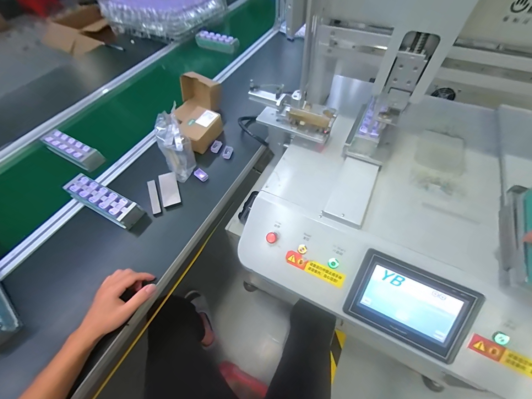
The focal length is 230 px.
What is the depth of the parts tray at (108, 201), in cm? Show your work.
Edges: (69, 181), (137, 222)
Actual size ~ 19.2 cm
Size in the image = sqrt((137 - 69)**2 + (222 - 181)**2) = 79 px
Distance from the camera = focal length * actual size / size in the image = 230 * 19.2 / 79 = 55.9 cm
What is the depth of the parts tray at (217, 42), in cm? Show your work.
Edges: (194, 37), (238, 46)
Actual size ~ 20.1 cm
Size in the image = sqrt((238 - 194)**2 + (46 - 37)**2) = 45 px
Distance from the camera = focal length * actual size / size in the image = 230 * 20.1 / 45 = 102.7 cm
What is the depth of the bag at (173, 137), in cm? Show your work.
Edges: (162, 112), (187, 179)
Actual size ~ 18.7 cm
Size in the image = sqrt((187 - 162)**2 + (179 - 112)**2) = 72 px
Distance from the camera = focal length * actual size / size in the image = 230 * 18.7 / 72 = 59.7 cm
